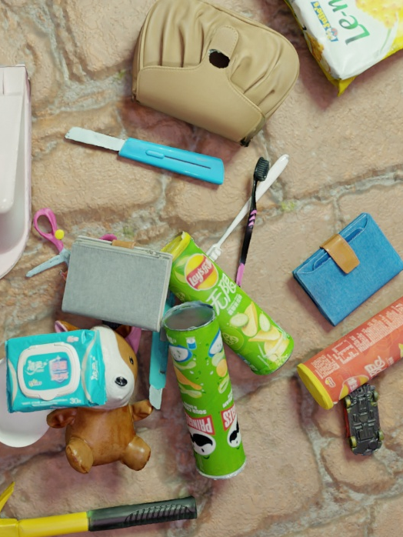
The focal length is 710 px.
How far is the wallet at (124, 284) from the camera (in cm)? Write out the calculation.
Opposite edges: (66, 272), (167, 293)
Real size: about 13.2 cm
Apparent size = sqrt((167 - 66)^2 + (293 - 272)^2) = 103 px
Depth = focal length * real size / apparent size = 710 * 13.2 / 103 = 91.0 cm
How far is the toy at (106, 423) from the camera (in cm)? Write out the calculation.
Opposite edges: (99, 325), (99, 465)
Real size: about 18.2 cm
Apparent size = 465 - 325 = 140 px
Depth = focal length * real size / apparent size = 710 * 18.2 / 140 = 92.3 cm
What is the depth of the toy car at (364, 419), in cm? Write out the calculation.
Opposite edges: (360, 386), (366, 455)
Real size: about 9.9 cm
Apparent size = sqrt((366 - 360)^2 + (455 - 386)^2) = 69 px
Depth = focal length * real size / apparent size = 710 * 9.9 / 69 = 101.9 cm
